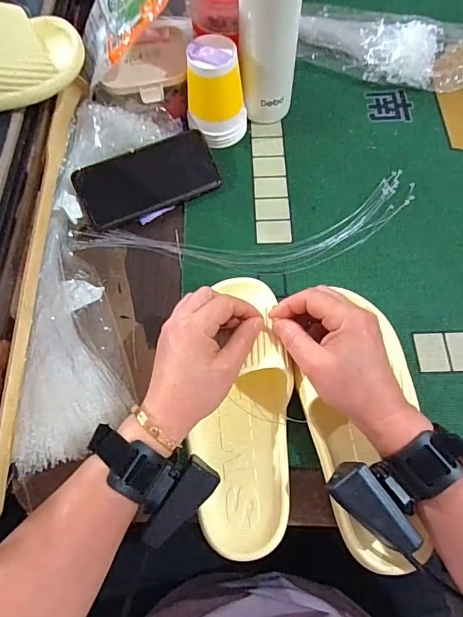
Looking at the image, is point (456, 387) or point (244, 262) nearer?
point (456, 387)

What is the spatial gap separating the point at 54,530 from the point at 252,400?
0.609 feet

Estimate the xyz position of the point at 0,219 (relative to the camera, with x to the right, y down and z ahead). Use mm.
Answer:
(-216, -83, 394)

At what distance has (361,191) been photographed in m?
0.493

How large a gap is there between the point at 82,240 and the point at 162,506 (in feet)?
0.987

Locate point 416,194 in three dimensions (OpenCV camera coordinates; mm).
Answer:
(214, -132, 488)

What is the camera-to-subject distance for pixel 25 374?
0.396 metres

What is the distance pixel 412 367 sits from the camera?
410 millimetres

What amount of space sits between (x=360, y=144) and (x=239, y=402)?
0.354 m

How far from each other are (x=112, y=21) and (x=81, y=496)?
50.6 centimetres

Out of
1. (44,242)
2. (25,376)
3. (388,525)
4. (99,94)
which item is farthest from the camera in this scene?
(99,94)

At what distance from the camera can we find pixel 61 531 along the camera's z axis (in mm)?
272

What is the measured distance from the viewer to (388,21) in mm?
552

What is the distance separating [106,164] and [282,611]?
1.578ft

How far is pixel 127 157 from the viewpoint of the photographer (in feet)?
1.618

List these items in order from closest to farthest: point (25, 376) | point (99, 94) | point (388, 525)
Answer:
1. point (388, 525)
2. point (25, 376)
3. point (99, 94)

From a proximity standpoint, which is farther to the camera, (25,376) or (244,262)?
(244,262)

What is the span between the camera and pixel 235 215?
0.484m

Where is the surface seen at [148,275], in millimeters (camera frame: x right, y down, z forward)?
(-91, -36, 464)

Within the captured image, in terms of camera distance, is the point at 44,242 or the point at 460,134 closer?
the point at 44,242

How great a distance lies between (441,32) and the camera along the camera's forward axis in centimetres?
53.5

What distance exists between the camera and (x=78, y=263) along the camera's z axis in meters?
0.464

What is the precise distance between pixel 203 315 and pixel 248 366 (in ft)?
0.189
